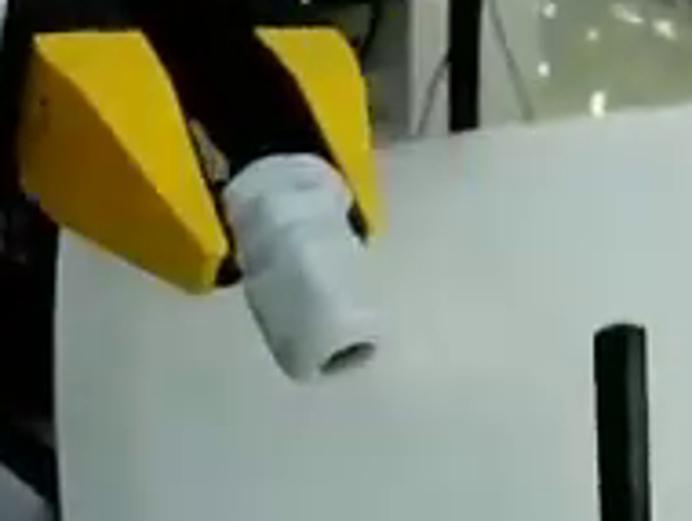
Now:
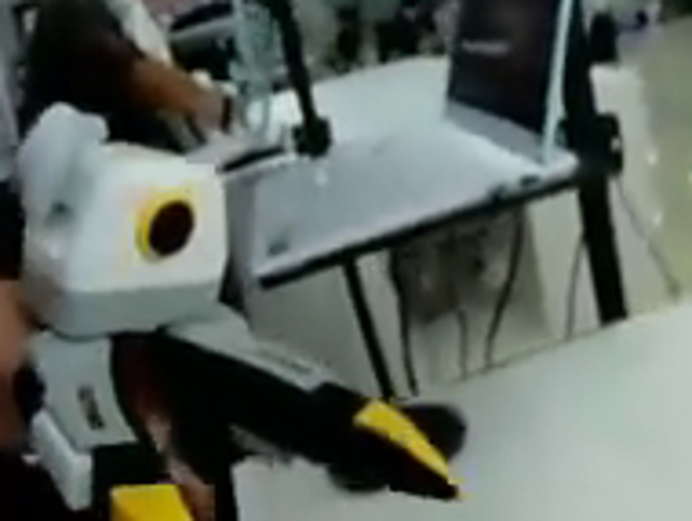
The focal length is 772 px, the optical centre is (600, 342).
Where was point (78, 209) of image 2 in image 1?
moved
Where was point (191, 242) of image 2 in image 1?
moved
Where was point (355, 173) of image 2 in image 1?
out of view
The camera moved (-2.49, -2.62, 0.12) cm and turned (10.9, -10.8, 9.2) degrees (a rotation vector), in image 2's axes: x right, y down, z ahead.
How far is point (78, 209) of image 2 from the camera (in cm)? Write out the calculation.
Same point in image 1: it moved, so can't triangulate
Depth ~ 22.1 cm
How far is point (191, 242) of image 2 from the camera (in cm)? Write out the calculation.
Same point in image 1: it moved, so can't triangulate
Depth ~ 25.6 cm
